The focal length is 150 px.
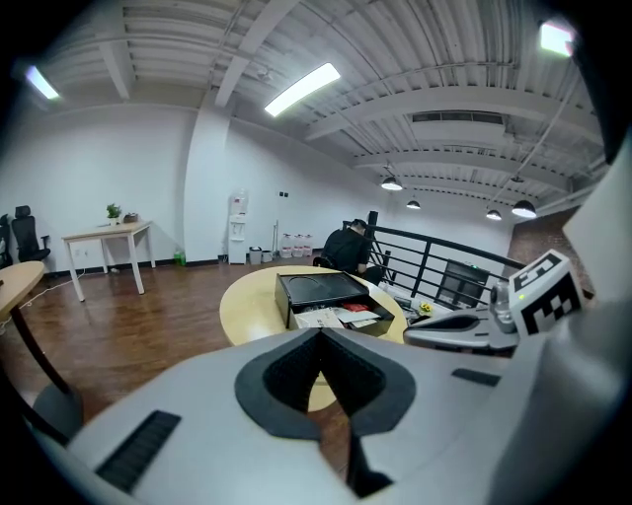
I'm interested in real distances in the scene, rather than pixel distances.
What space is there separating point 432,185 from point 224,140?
559.9 centimetres

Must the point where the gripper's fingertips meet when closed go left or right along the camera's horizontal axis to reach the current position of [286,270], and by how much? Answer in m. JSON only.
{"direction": "left", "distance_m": 0.158}

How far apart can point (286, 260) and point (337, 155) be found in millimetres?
3022

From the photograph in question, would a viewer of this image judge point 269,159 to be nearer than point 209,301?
No

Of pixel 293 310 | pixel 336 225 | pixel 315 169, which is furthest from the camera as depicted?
pixel 336 225

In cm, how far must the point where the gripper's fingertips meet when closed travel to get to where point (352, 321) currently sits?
26.1

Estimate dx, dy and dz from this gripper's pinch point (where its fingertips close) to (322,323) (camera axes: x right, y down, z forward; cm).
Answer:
(0.1, 9.6, 19.4)

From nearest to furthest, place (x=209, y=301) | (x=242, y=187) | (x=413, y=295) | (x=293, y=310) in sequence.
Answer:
(x=293, y=310) → (x=209, y=301) → (x=413, y=295) → (x=242, y=187)

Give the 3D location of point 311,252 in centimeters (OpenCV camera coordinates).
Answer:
(-16.5, -1.9, 364.3)

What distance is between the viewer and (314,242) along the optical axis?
154.04 inches

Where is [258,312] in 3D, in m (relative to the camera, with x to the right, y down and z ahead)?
(-0.161, 0.157, 0.368)

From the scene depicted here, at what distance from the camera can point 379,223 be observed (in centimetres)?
594.1

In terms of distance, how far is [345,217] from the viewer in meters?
4.42

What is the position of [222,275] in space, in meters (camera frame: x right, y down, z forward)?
(-1.414, 0.325, 1.975)

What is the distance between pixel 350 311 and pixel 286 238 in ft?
9.63

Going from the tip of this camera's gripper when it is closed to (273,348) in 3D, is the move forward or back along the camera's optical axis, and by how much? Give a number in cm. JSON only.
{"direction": "back", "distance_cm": 3.4}

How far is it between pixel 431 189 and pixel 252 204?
620.6cm

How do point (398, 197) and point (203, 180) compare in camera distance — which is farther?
point (398, 197)

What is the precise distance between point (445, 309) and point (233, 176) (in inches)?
151.81

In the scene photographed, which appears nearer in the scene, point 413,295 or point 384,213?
point 413,295

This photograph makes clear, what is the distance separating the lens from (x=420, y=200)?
5.03 m

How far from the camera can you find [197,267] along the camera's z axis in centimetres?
203.3

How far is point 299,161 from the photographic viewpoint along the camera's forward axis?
298.0 cm

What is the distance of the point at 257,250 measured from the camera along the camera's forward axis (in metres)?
2.56

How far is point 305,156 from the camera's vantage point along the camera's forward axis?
119.25 inches

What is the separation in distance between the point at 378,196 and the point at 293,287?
6.02 m

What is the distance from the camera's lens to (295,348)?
0.08 m
